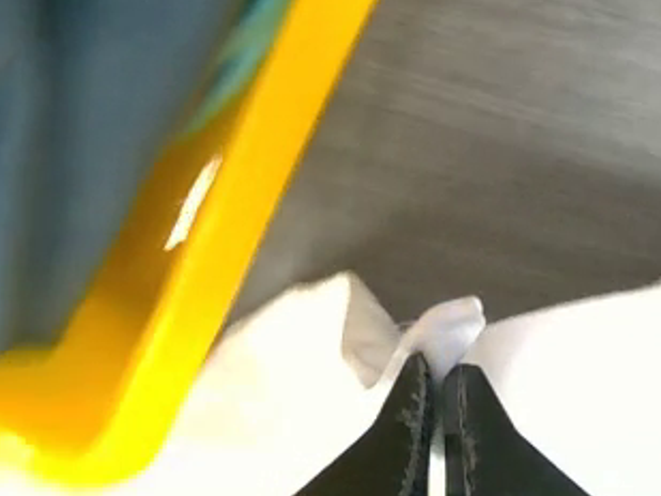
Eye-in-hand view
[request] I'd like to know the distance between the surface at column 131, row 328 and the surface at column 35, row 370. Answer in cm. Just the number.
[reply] 2.9
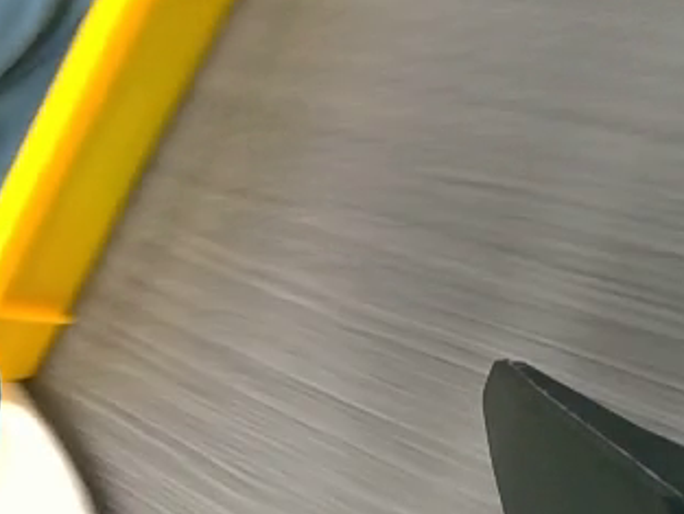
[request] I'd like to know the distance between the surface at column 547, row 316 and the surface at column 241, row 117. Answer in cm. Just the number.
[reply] 12.5
